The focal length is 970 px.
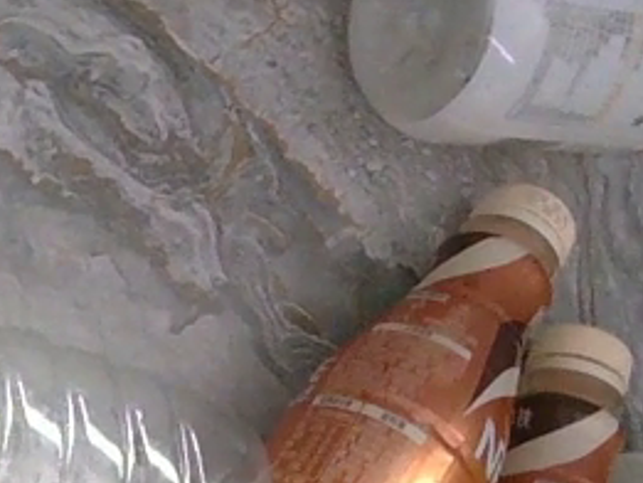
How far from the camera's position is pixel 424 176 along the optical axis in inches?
12.69

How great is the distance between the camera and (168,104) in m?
0.273

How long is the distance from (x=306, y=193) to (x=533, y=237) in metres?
0.068

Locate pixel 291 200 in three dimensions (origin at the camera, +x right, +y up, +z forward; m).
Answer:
(-0.009, 0.012, 0.293)

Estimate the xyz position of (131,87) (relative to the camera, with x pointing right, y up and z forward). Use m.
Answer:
(-0.052, 0.042, 0.267)

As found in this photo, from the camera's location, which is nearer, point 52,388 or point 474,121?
point 52,388

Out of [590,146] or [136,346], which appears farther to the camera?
[590,146]

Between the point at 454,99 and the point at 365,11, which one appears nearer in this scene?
the point at 454,99

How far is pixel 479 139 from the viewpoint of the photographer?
0.928 feet

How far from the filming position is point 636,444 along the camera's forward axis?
14.50 inches

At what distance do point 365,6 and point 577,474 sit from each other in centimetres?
15.1

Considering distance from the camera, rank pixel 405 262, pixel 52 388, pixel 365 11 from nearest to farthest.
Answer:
pixel 52 388 → pixel 365 11 → pixel 405 262

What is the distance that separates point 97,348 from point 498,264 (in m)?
0.117

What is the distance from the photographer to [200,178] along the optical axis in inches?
10.86

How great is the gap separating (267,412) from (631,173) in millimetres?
179

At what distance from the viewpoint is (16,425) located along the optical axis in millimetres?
181

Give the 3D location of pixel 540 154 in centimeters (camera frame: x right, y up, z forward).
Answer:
(7.5, 2.9, 35.3)

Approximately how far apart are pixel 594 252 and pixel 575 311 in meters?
0.024

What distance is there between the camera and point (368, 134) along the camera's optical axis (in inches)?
12.23

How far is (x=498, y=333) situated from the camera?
271mm

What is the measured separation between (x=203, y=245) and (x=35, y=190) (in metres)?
0.050

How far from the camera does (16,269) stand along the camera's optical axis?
0.243 m

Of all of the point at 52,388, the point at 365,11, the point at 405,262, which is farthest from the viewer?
the point at 405,262
